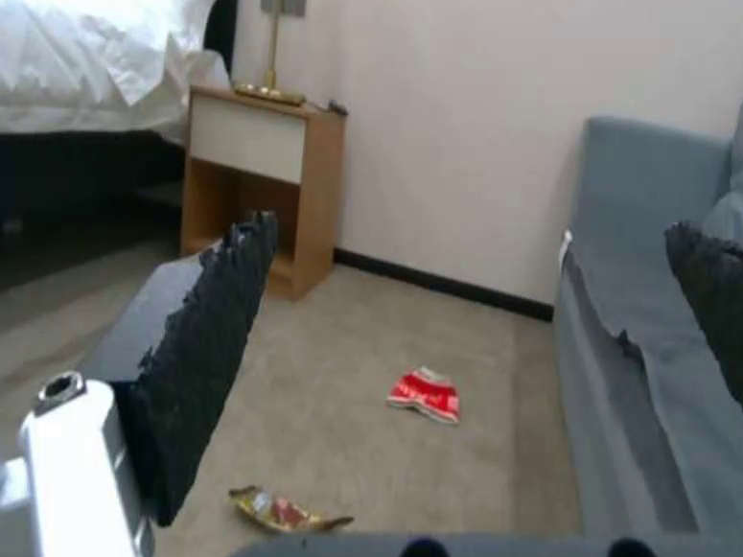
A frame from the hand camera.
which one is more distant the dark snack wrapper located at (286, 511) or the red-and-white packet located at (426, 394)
The red-and-white packet

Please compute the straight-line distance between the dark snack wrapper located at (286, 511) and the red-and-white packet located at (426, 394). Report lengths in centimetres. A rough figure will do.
~44cm

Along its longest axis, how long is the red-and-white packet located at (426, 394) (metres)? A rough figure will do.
~0.16m

